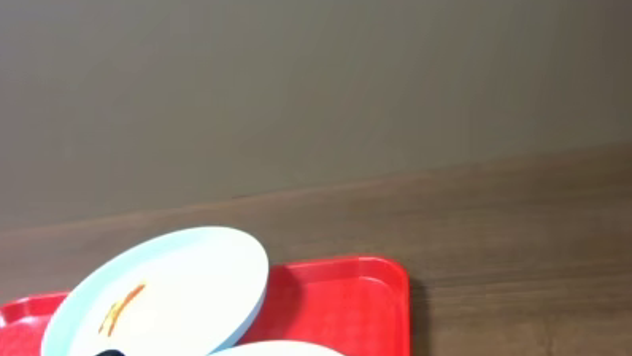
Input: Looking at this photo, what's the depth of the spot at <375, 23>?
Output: Estimated at 544 mm.
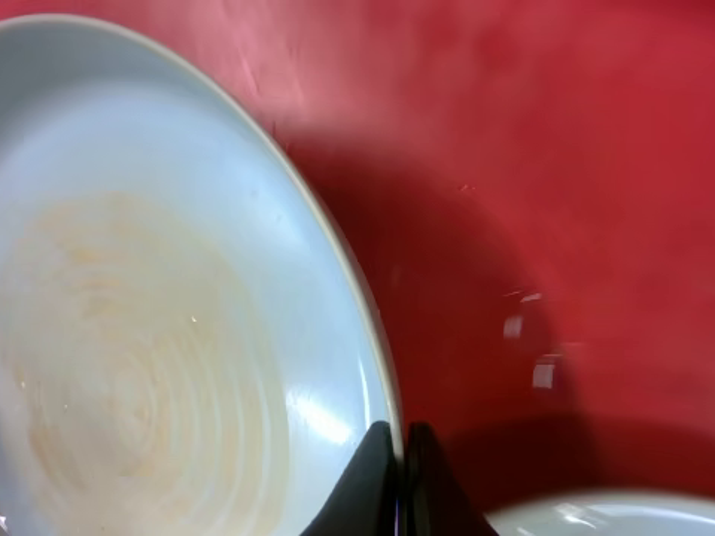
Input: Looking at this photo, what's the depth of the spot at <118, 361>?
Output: Estimated at 123 mm.
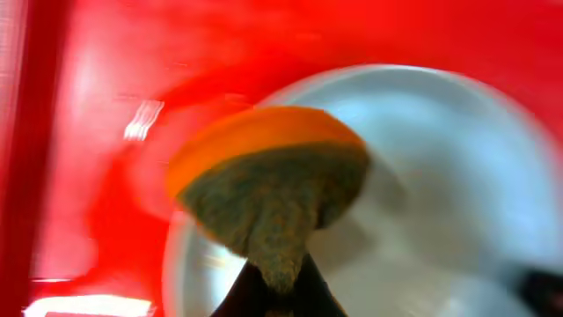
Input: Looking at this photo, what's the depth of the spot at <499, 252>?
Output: Estimated at 146 mm.
